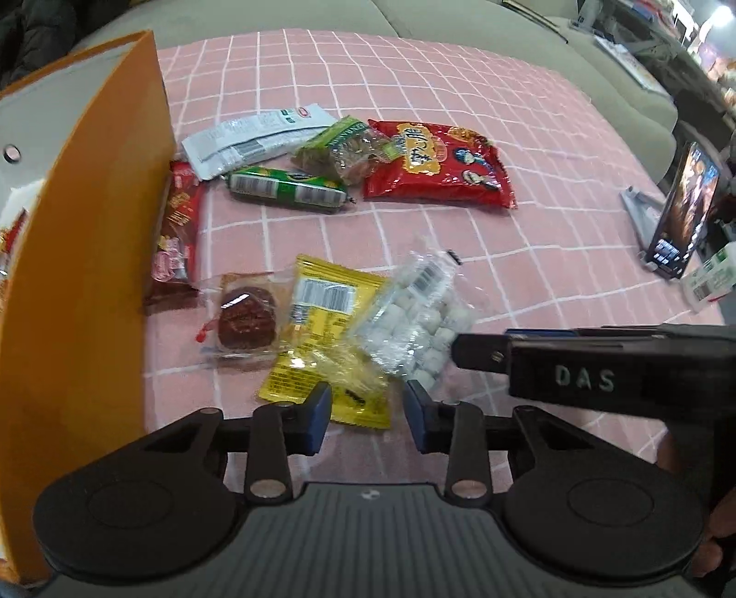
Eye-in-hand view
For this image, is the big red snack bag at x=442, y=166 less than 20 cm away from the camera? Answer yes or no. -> No.
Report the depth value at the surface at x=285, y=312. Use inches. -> 7.2
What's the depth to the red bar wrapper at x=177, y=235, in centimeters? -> 18.7
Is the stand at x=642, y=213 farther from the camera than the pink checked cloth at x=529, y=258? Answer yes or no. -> Yes.
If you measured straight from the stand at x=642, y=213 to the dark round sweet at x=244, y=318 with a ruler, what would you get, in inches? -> 17.8
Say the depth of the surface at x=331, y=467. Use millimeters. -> 162
